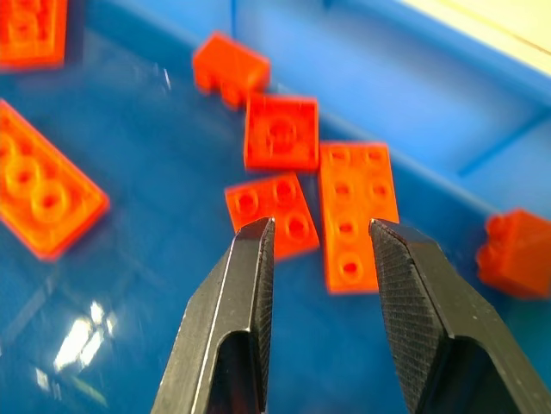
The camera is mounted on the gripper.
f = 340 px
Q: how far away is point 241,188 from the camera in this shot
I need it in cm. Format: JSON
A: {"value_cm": 13.9}
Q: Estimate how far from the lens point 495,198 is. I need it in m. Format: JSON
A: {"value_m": 0.147}
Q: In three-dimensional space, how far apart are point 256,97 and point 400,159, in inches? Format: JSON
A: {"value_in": 2.8}
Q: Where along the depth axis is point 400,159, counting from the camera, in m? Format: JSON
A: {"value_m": 0.155}
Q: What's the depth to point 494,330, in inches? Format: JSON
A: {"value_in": 2.3}
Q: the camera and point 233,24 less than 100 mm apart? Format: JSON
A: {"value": false}
